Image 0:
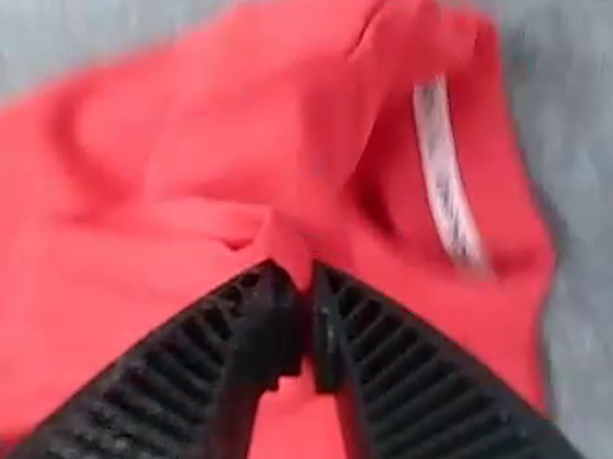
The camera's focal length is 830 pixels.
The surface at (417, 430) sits 0.095 metres from the camera.
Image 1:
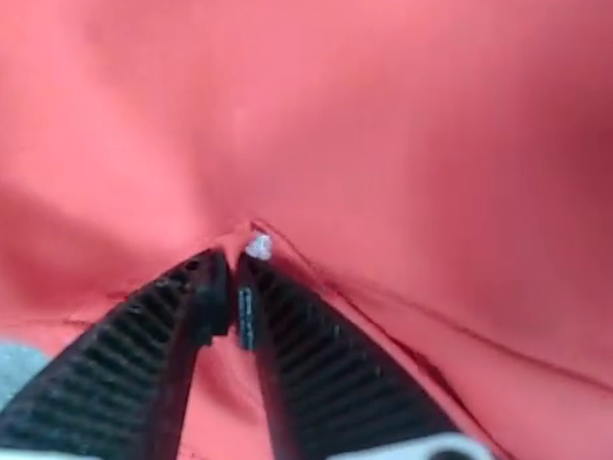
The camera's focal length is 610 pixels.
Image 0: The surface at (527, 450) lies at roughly 0.091 metres from the camera.
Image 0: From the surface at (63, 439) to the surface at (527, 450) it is 0.050 metres.
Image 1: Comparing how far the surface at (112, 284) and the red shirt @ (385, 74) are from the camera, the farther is the surface at (112, 284).
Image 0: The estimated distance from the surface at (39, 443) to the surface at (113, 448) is 0.008 metres.
